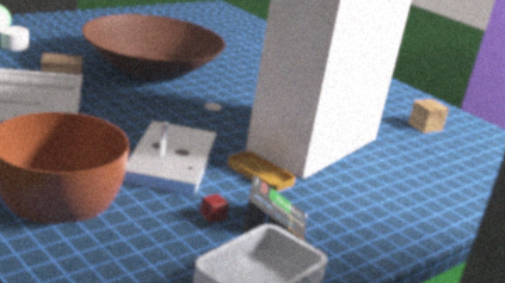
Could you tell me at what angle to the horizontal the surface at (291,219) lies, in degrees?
30
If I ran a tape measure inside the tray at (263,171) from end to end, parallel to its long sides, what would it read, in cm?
8.0
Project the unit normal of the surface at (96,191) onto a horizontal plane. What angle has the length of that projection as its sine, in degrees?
83
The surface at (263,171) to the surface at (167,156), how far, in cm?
11.9
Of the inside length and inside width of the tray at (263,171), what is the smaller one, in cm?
3.8
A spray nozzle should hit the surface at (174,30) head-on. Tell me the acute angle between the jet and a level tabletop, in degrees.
44
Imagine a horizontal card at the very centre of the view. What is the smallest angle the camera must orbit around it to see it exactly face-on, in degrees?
65
